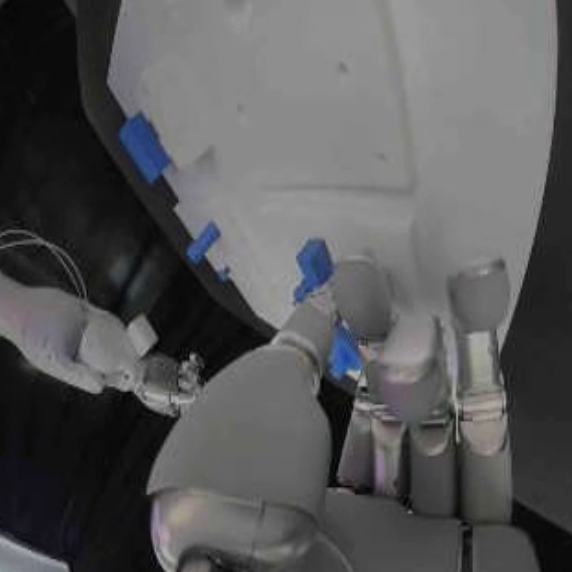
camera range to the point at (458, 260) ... 3.8 inches.
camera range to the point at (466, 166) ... 2.9 inches.
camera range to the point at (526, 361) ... 3.7 inches.
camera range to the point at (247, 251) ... 10.3 inches.
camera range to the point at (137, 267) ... 43.8 inches.
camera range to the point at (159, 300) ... 49.0 inches.
